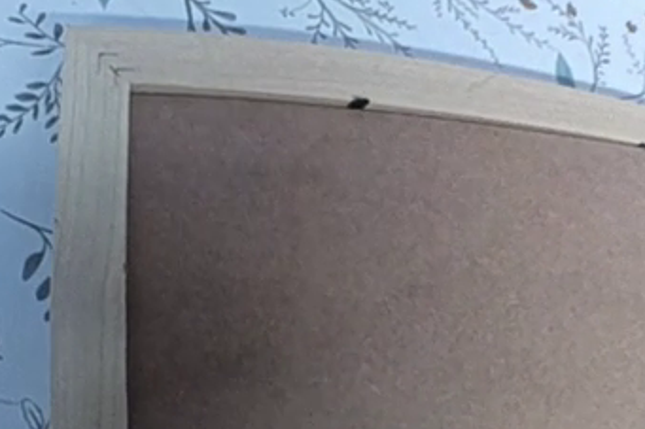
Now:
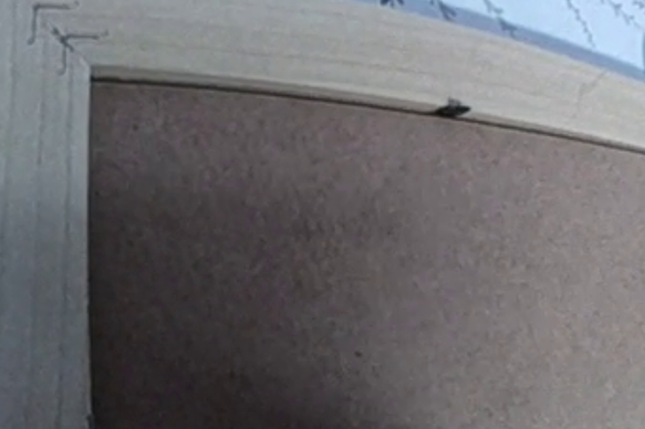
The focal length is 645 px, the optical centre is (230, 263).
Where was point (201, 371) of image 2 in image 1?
[166, 283]
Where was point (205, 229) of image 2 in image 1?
[169, 196]
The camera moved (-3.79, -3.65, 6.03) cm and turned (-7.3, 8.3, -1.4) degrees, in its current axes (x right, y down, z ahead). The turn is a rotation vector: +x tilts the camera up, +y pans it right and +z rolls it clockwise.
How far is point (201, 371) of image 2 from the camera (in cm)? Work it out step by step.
In image 1: (166, 283)
Lens distortion: small
With the camera's turn undone = (166, 283) rotated by (7.3, -8.3, 1.4) degrees = (69, 197)
Disparity in y = 197 - 371 = -174 px
Pixels from centre = 197 - 263 = -66 px
Depth = (focal length * move down - pixels from centre * move ahead) / disparity = (645 * (-3.65) - (-66) * 6.03) / (-174) = (-2354.25 - (-397.98)) / (-174) = -1956.27 / (-174) = 11.2 cm
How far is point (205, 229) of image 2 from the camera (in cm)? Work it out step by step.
In image 1: (169, 196)
Lens distortion: small
With the camera's turn undone = (169, 196) rotated by (7.3, -8.3, 1.4) degrees = (73, 106)
Disparity in x = 73 - 205 = -132 px
Pixels from centre = 73 - 230 = -157 px
Depth = (focal length * move right - pixels from centre * move ahead) / disparity = (645 * (-3.79) - (-157) * 6.03) / (-132) = (-2444.55 - (-946.71)) / (-132) = -1497.84 / (-132) = 11.3 cm
